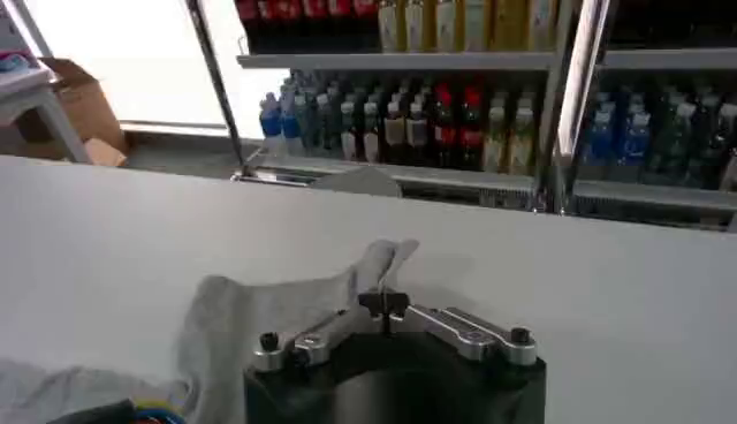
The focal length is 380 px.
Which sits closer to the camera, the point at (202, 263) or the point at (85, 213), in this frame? the point at (202, 263)
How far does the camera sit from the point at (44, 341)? about 259 millimeters
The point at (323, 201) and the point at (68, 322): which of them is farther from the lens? the point at (323, 201)
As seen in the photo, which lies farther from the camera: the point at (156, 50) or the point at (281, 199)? the point at (156, 50)
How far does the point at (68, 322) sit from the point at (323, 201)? about 214 millimeters
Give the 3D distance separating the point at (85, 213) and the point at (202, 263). about 181 millimeters
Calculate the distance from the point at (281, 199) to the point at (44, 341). about 204 millimeters
